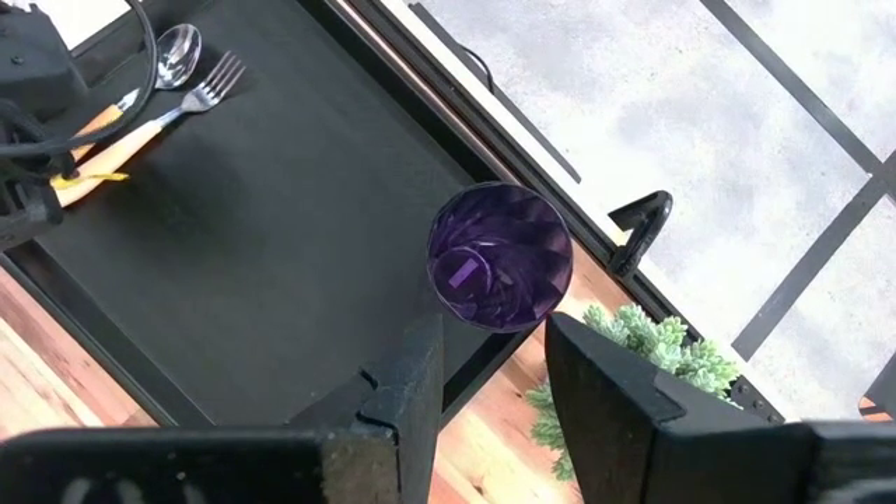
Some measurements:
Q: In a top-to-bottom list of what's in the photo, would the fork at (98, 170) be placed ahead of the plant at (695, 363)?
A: yes
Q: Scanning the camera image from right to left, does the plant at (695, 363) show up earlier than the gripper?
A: yes
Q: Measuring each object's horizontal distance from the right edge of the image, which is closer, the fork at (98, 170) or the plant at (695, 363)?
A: the plant
